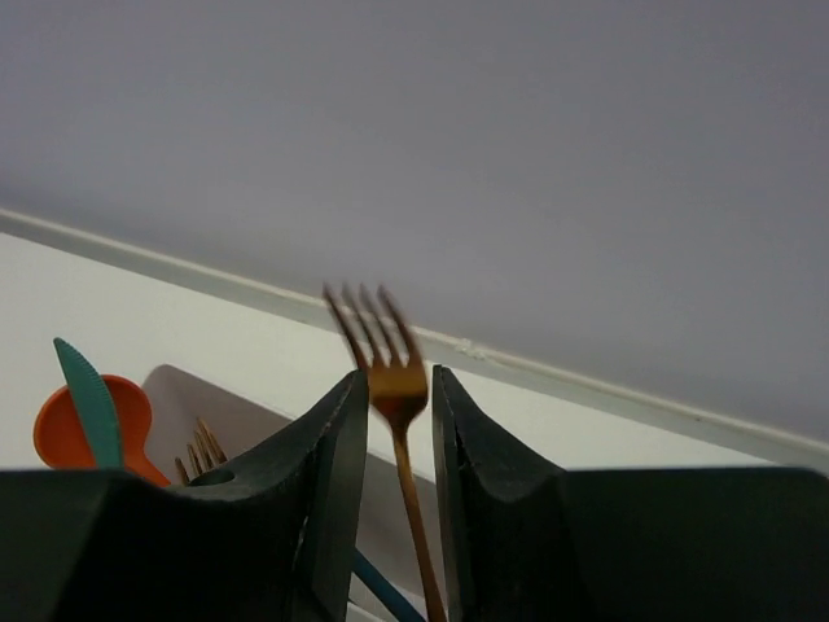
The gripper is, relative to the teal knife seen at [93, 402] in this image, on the right.
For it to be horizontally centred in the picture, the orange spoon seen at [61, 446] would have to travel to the right.
